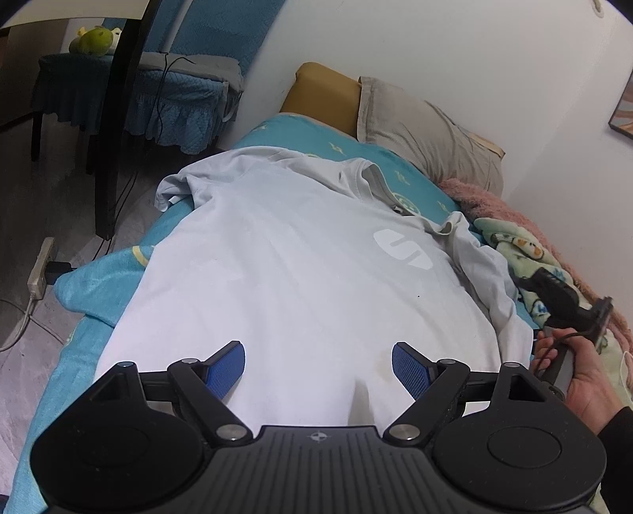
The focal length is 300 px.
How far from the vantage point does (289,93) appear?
2.892ft

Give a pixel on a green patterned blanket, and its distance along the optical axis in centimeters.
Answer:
[526,253], 65.7 centimeters

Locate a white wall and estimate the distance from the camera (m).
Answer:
[455,51], 0.822 m

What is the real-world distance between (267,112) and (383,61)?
1.644 ft

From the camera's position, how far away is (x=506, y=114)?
952 millimetres

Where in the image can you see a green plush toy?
(95, 40)

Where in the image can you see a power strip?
(40, 269)

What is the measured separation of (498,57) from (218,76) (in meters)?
1.102

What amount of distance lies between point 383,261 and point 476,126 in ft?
3.587

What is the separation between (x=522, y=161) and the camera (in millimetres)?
1079

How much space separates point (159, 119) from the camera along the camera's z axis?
0.669 m

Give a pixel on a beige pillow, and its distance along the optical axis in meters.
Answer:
[427,135], 0.864 meters

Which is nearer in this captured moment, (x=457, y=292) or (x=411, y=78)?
(x=457, y=292)

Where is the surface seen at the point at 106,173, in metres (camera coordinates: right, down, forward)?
(-0.501, -0.241, 0.532)

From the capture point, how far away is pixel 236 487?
1.67 inches

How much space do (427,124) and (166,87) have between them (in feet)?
2.704

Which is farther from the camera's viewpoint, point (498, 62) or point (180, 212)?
point (498, 62)

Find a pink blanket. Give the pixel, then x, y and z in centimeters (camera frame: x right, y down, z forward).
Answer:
[510,214], at (58.1, -18.7, 74.4)

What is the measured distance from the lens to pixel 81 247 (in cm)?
58.7

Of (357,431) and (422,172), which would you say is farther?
(422,172)

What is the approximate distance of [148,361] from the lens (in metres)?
0.138

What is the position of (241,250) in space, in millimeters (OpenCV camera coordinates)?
(-64, -20, 235)

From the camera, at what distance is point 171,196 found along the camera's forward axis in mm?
320
